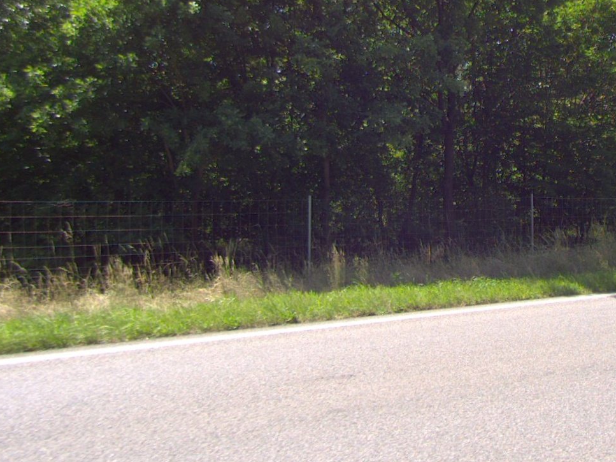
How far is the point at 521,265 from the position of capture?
10607mm

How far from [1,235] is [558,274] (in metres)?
10.8

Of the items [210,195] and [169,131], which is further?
[210,195]

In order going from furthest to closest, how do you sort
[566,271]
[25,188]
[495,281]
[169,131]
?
1. [25,188]
2. [169,131]
3. [566,271]
4. [495,281]

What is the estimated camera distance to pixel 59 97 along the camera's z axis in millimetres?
10776

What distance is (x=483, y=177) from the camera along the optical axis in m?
26.2

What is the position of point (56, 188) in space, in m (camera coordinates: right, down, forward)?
(-5.10, -0.87, 13.88)

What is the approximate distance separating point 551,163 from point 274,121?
36.5 feet

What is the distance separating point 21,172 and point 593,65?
16086 millimetres

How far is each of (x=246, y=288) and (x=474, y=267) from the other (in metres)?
3.75

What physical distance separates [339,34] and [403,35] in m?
1.43

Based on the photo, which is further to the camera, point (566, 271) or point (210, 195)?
point (210, 195)

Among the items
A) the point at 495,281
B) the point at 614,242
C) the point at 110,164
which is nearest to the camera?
the point at 495,281

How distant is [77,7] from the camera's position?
419 inches

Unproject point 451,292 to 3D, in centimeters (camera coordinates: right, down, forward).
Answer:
(181, 74, 775)

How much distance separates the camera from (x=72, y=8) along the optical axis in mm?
10446

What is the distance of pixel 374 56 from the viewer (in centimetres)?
1227

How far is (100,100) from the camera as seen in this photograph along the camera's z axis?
14298mm

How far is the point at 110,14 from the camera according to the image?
11648mm

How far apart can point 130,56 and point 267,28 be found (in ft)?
8.41

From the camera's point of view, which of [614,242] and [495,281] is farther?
[614,242]

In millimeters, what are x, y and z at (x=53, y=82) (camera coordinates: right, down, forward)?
(-4438, -2560, 11801)

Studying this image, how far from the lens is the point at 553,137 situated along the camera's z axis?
22668 mm
